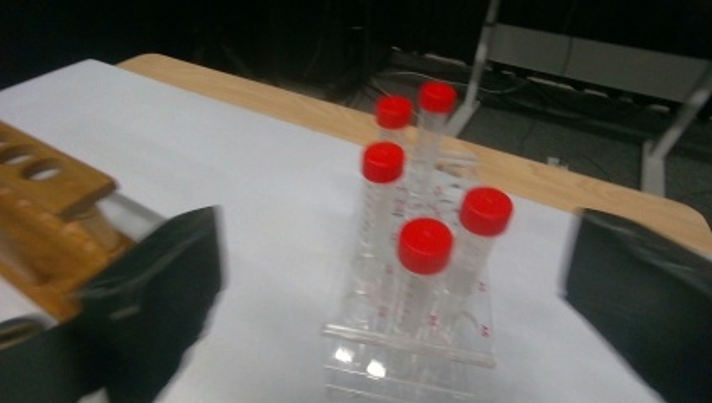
- distance from camera to the smooth red plastic cap at [383, 155]?
(a) 32.1 in
(b) 70.0 in
(c) 6.7 in
(d) 14.7 in
- c
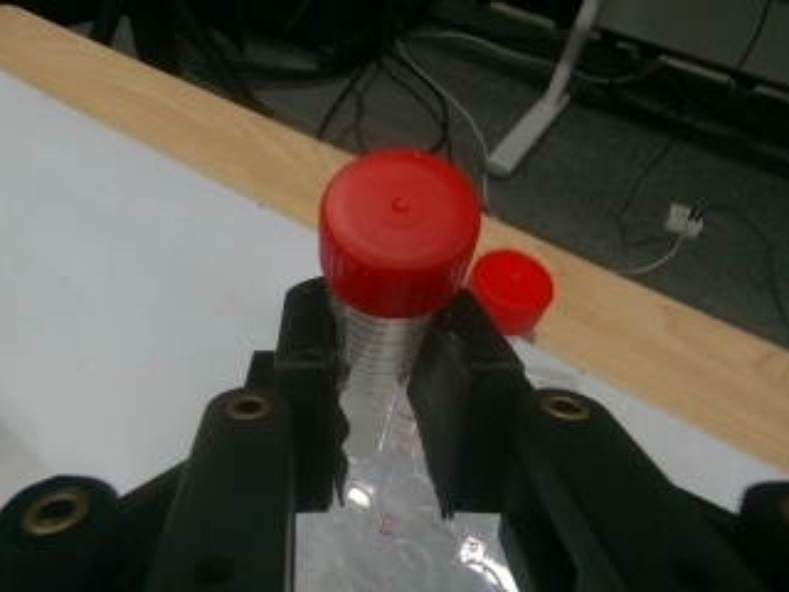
- distance from camera to the red cap at [400, 205]?
(a) 4.0 in
(b) 2.2 in
(c) 1.2 in
(d) 0.7 in
- b
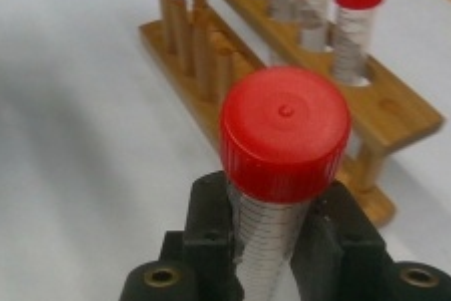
- distance from camera to the wooden rack?
(a) 7.7 in
(b) 15.3 in
(c) 10.9 in
- c
